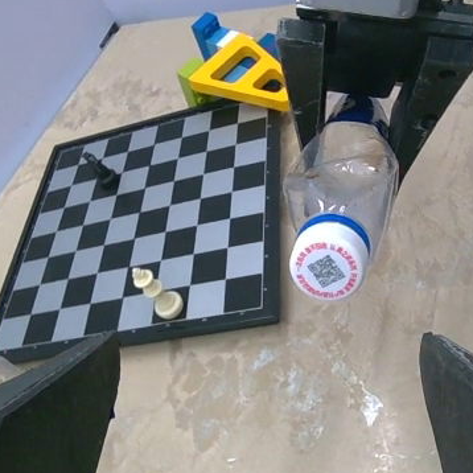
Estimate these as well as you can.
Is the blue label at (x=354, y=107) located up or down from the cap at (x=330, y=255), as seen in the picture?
Up
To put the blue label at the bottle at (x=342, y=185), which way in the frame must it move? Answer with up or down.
Down
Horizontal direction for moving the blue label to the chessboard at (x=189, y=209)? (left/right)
Left
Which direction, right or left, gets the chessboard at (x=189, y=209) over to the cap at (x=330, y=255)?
Right
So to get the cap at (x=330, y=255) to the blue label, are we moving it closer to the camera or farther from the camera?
Farther
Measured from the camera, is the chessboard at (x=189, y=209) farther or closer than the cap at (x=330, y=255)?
Farther
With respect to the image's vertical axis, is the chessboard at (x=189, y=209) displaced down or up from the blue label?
Down
